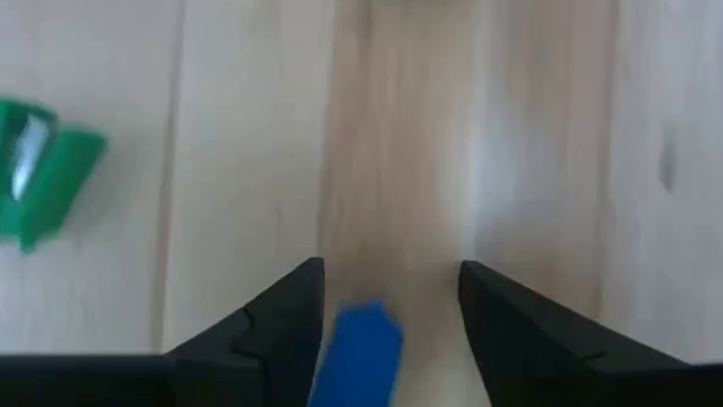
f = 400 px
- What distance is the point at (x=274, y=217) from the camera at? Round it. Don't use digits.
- twelve centimetres
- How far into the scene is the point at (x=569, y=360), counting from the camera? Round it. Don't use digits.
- six centimetres
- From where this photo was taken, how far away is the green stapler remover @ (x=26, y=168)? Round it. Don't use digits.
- eleven centimetres
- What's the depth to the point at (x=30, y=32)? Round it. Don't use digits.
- twelve centimetres
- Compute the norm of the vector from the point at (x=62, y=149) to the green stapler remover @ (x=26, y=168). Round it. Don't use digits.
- one centimetre
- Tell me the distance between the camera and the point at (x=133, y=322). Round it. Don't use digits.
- twelve centimetres
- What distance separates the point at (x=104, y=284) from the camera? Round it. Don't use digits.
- twelve centimetres
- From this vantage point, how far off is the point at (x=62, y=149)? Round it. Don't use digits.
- eleven centimetres
